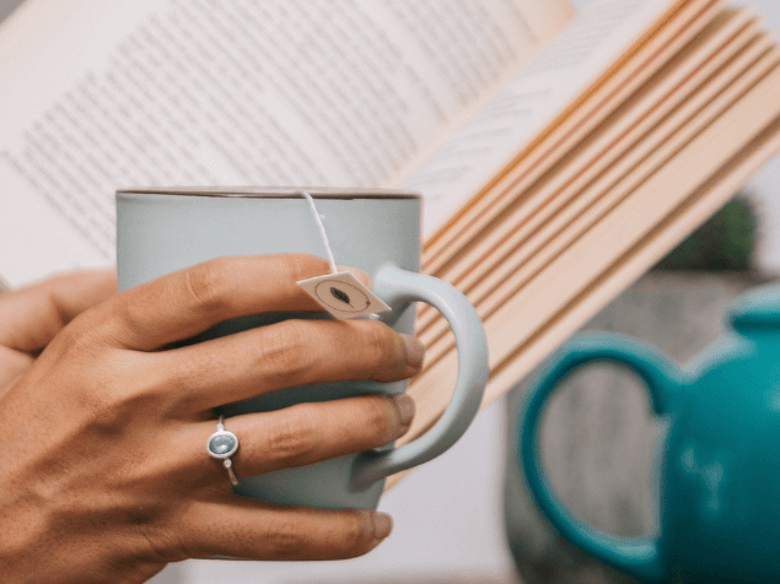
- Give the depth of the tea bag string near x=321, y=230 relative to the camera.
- 47.0 cm or so.
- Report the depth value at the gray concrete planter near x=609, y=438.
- Looks like 78.1 cm.
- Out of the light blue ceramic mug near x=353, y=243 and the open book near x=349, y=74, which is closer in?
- That would be the light blue ceramic mug.
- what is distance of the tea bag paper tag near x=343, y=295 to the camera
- The camera is 46.7 cm from the tea bag paper tag near x=343, y=295.
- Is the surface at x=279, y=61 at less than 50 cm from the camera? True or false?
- false
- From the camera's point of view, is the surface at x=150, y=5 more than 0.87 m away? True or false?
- false
